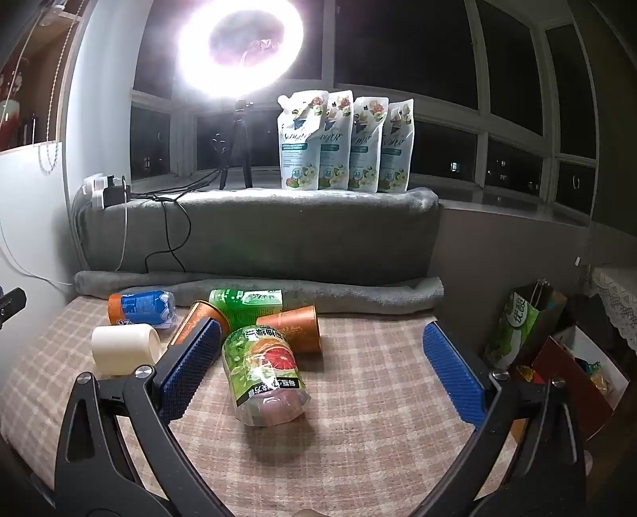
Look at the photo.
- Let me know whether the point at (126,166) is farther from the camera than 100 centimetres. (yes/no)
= no
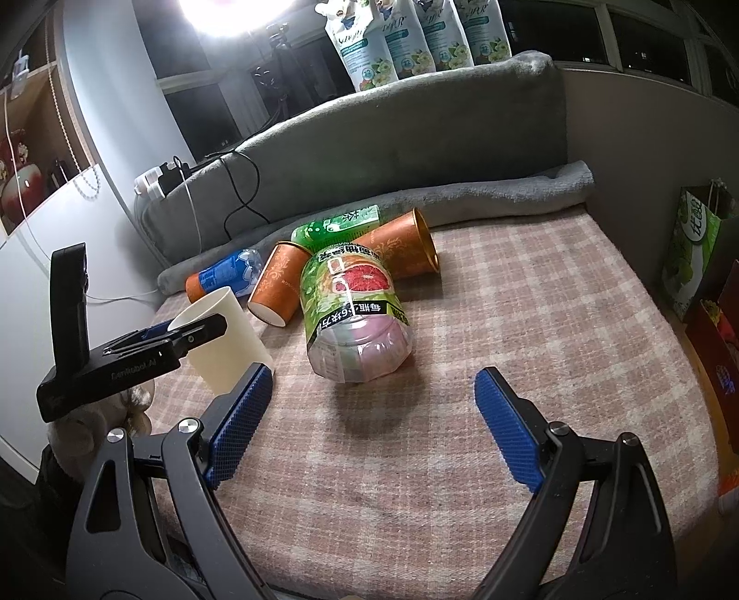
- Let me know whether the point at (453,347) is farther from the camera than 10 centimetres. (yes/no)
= yes
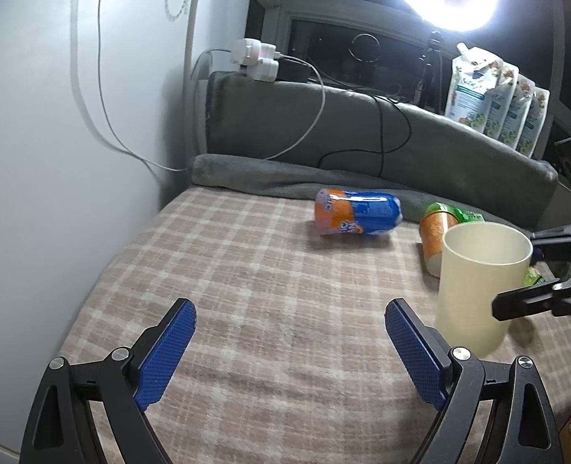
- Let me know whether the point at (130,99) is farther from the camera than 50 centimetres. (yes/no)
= no
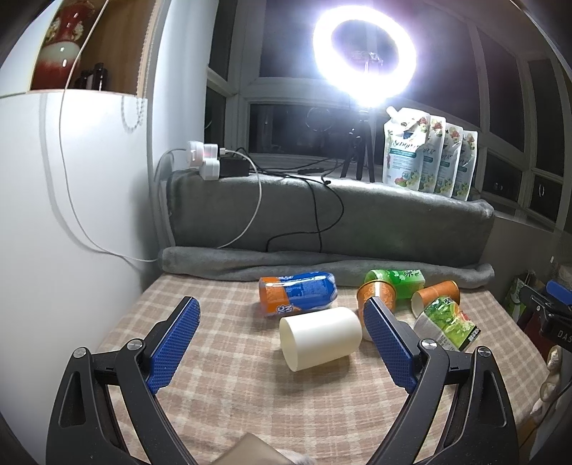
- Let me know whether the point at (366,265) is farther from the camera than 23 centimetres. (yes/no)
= yes
